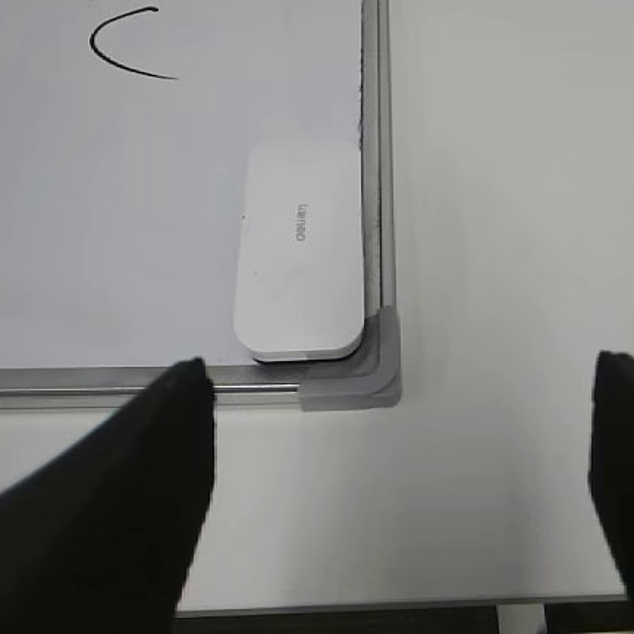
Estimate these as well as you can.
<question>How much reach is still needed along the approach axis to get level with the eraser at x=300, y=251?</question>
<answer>245 mm.</answer>
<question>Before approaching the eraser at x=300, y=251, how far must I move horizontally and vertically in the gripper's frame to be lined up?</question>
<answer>Left by 49 mm and down by 81 mm.</answer>
